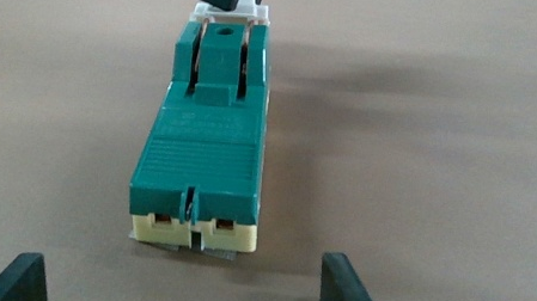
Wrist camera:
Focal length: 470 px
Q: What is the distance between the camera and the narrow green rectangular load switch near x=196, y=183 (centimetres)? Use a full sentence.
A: The z-distance from the camera to the narrow green rectangular load switch near x=196, y=183 is 15.6 centimetres.
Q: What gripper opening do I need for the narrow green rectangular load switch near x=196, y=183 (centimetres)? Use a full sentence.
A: The width of the narrow green rectangular load switch near x=196, y=183 is 4.3 centimetres.
